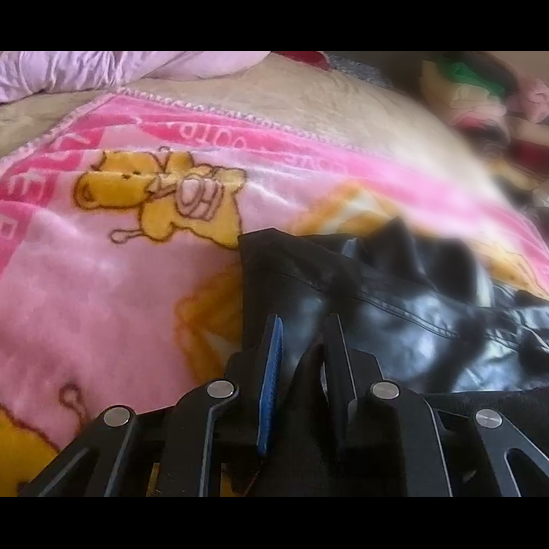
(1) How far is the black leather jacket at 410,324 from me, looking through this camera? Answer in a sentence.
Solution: In camera coordinates, the black leather jacket at 410,324 has a depth of 280mm.
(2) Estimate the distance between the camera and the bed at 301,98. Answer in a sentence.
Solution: The camera is separated from the bed at 301,98 by 860mm.
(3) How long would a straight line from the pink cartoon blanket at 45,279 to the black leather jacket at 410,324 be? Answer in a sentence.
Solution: In the real scene, the pink cartoon blanket at 45,279 and the black leather jacket at 410,324 are separated by 318mm, point to point.
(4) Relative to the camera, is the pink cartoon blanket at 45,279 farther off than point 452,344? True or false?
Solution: False
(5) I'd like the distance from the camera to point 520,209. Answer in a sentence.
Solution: The depth of point 520,209 is 1351mm.
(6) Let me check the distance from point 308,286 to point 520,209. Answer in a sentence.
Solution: Point 308,286 and point 520,209 are 1651mm apart.
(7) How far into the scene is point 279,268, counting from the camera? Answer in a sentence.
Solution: Point 279,268 appears at a camera distance of 283mm.
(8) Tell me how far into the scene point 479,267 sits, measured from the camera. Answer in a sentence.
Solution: The distance from the camera to point 479,267 is 391mm.
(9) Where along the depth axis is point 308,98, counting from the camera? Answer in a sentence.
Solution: The distance from the camera to point 308,98 comes out to 880mm.
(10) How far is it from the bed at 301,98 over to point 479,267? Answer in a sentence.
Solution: A string stretched from the bed at 301,98 to point 479,267 would measure 706mm.
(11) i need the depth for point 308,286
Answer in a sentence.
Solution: In camera coordinates, point 308,286 has a depth of 273mm.
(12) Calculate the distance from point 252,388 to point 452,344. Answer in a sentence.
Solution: The 3D distance between point 252,388 and point 452,344 comes to 262mm.
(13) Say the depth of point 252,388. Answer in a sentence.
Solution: Looking through the camera, point 252,388 is about 79mm away.
